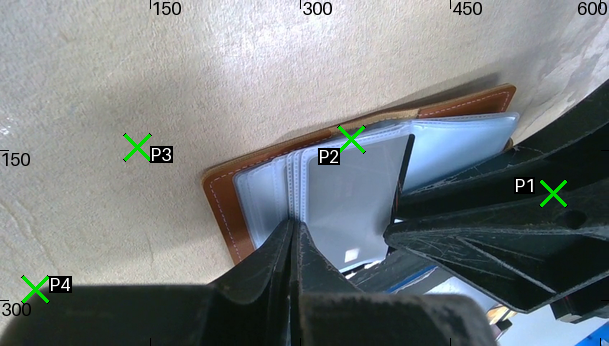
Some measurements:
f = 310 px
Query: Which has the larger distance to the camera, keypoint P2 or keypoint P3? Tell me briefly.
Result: keypoint P2
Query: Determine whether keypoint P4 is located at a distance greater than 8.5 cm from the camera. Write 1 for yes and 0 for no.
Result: 1
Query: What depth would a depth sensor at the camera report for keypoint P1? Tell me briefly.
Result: Around 12.8 cm.
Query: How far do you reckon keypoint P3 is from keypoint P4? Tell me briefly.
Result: Best guess: 7.4 cm.
